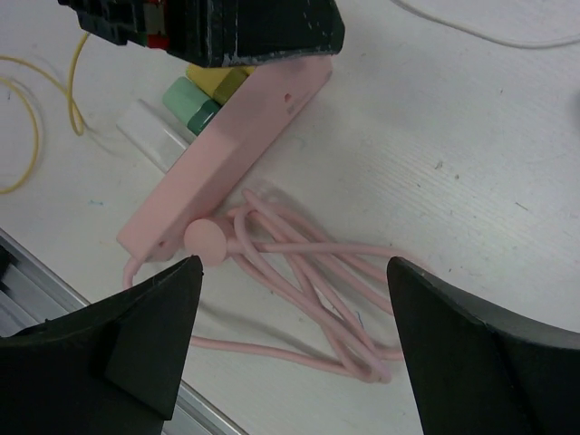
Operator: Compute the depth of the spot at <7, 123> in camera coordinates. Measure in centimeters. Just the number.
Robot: 34.4
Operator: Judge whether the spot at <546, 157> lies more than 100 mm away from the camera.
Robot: Yes
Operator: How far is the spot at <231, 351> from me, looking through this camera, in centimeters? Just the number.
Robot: 29.8
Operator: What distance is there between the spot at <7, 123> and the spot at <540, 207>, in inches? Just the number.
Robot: 18.5
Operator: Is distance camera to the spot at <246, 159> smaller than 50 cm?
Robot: Yes
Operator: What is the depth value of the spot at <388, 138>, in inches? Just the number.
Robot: 10.5
